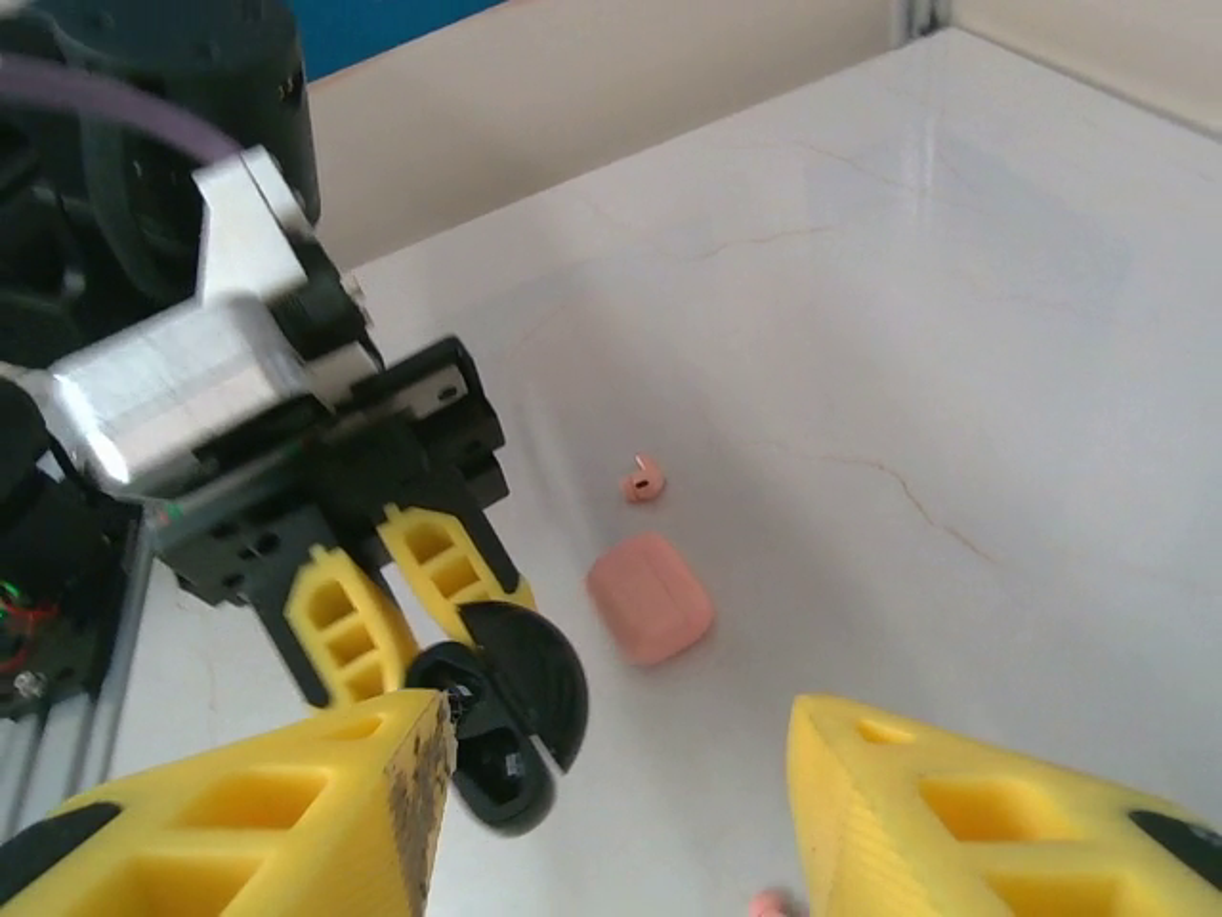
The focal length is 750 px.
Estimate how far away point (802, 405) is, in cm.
40.2
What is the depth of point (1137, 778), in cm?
25.1
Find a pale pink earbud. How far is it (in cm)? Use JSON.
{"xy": [642, 486], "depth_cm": 38.6}
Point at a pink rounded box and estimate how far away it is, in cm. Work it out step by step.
Position in the image: (652, 600)
Edges: (621, 545), (680, 650)
Size in pixels = √((680 − 621)² + (650 − 545)²) = 120 px
Real size ≈ 5.6 cm
Depth = focal length × real size ÷ size in pixels = 750 × 5.6 ÷ 120 = 35.0 cm
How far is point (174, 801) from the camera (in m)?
0.064
